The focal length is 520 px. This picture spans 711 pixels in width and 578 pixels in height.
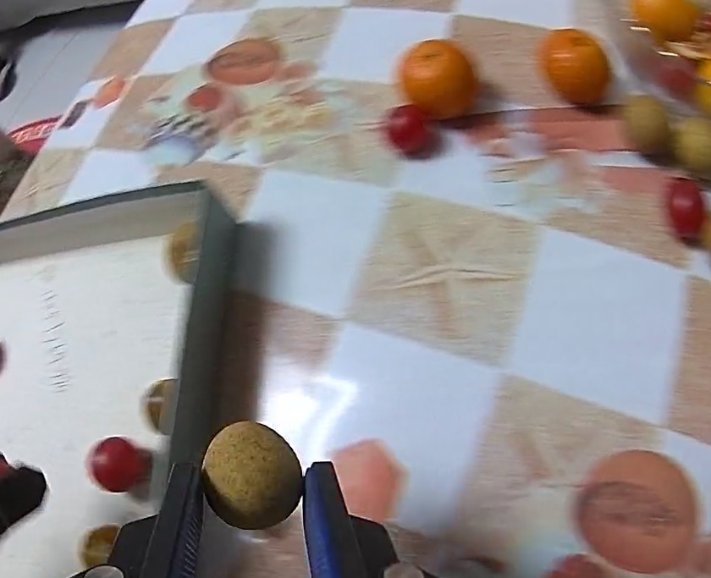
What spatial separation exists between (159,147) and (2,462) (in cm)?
19.5

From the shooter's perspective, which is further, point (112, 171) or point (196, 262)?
point (112, 171)

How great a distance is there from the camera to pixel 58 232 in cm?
24.4

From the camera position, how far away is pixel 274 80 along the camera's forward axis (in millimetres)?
275

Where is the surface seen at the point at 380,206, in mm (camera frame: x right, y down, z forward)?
(11, -35, 224)

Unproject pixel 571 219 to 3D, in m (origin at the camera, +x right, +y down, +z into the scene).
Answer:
(0.090, -0.030, 0.201)

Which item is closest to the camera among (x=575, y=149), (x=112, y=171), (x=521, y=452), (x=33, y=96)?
(x=521, y=452)

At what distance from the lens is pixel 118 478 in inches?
6.98

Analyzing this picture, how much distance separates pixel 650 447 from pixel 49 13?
188.5cm

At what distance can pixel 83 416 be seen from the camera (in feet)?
0.684

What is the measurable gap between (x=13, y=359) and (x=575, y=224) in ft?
0.923

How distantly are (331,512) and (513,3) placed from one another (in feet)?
0.934

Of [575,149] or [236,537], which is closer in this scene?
[236,537]

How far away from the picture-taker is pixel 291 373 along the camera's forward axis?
20.2 centimetres

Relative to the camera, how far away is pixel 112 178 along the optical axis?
27.5cm

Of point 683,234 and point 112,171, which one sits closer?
point 683,234

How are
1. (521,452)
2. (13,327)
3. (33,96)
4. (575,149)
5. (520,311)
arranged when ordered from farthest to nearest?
(33,96) > (13,327) > (575,149) > (520,311) > (521,452)

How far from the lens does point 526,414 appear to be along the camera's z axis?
6.90 inches

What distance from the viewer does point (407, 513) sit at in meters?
0.170

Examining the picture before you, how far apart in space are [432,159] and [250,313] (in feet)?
0.348

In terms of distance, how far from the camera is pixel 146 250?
0.793ft

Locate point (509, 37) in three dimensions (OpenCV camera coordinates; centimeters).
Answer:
(8.8, -13.5, 24.9)

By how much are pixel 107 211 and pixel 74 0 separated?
146.4 cm
